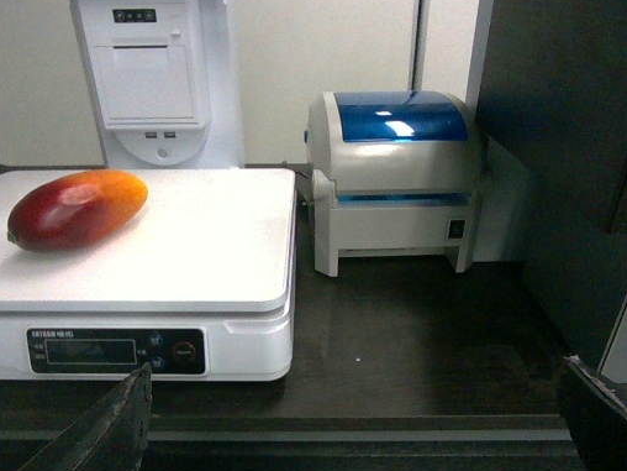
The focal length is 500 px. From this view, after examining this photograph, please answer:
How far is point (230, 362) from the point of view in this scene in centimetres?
36.8

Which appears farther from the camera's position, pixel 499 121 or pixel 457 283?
pixel 457 283

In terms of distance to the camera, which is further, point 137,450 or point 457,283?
point 457,283

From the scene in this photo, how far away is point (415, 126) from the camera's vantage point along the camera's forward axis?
50.1 centimetres

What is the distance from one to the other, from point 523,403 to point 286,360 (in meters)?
0.190

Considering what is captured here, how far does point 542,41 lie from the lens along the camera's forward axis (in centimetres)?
36.9

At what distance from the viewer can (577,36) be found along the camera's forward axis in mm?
321

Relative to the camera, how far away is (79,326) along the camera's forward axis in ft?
1.156

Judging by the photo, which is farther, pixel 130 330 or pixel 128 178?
pixel 128 178

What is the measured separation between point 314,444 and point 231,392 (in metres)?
0.077

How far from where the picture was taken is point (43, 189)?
0.394 m

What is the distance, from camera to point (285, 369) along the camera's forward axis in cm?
38.6

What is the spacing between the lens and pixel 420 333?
1.528 feet

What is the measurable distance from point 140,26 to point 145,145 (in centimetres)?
14.6

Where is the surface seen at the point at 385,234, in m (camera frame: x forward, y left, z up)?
(0.527, -0.076, 0.001)

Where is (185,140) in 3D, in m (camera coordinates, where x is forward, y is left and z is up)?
(0.652, 0.166, 0.123)

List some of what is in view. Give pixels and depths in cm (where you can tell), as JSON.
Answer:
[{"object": "mango", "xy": [74, 208], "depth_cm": 38.8}, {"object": "scale", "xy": [206, 260]}]

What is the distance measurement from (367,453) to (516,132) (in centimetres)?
29.5
